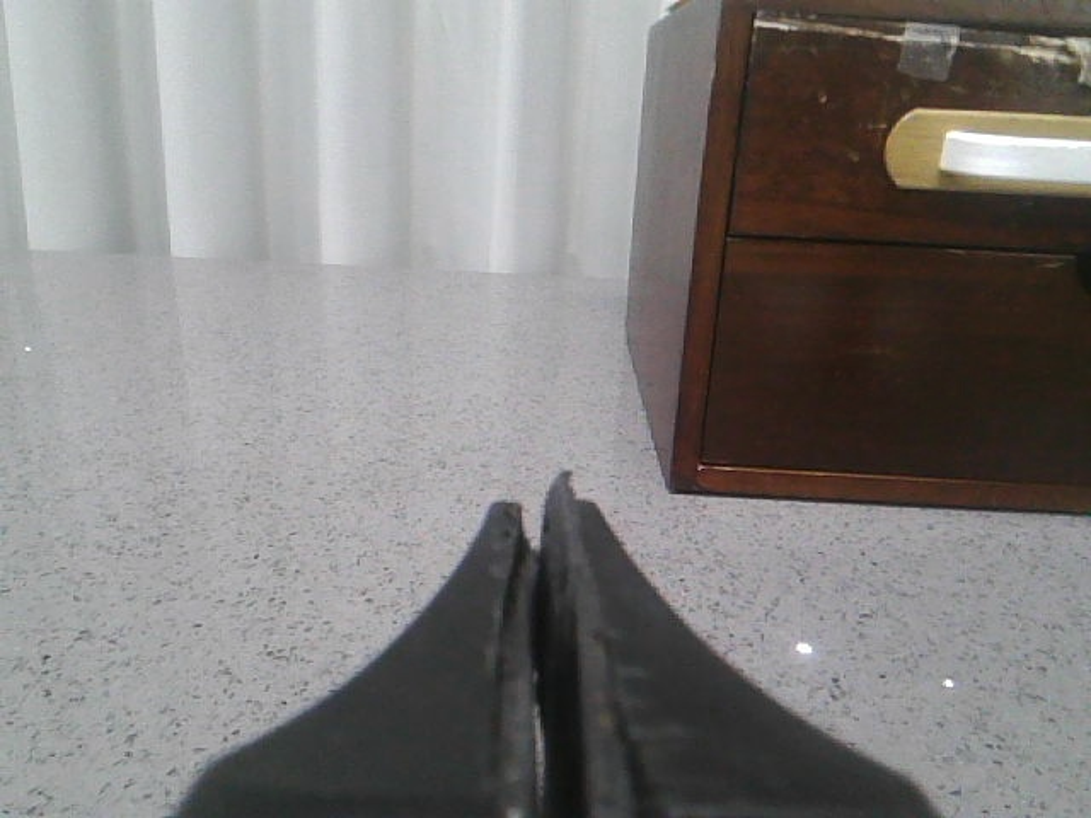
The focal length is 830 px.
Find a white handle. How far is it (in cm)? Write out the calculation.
Pixel: (1047, 161)
Edges: (1014, 179), (1017, 136)
Apparent span = sqrt((1017 - 1014)^2 + (179 - 136)^2) = 43 px
True span: about 1.4 cm
Depth = focal length * true span / apparent span = 830 * 1.4 / 43 = 27.0 cm
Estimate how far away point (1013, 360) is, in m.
0.35
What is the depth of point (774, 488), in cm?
37.1
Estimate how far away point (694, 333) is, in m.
0.35
